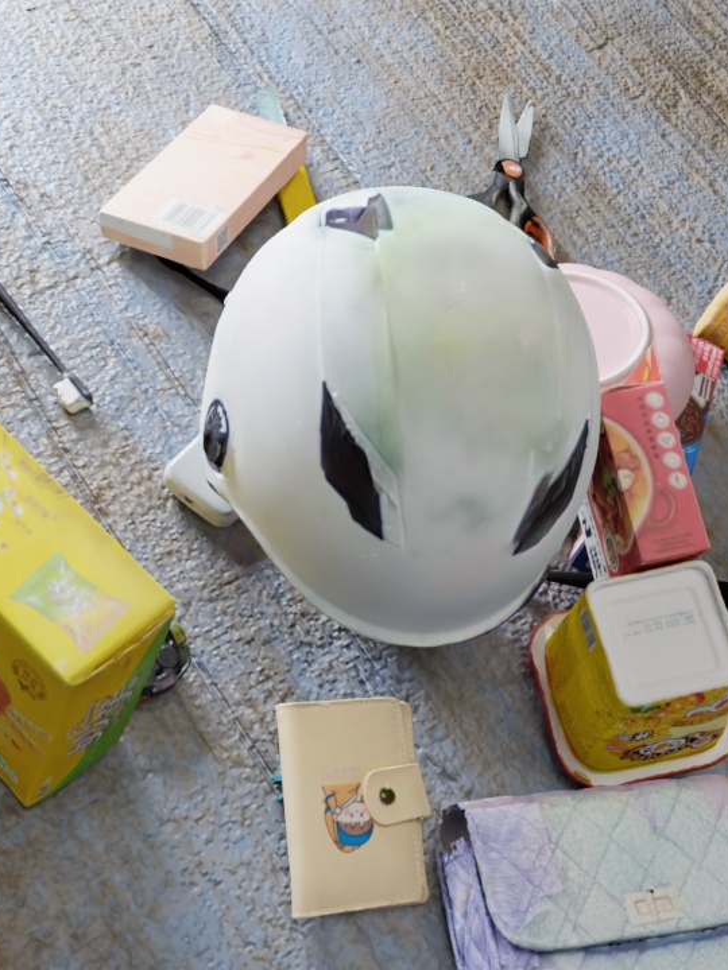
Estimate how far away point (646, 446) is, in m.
0.858
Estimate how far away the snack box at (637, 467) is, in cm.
75.4
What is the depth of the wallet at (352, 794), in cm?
68.9
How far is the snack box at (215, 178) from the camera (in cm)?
89.2
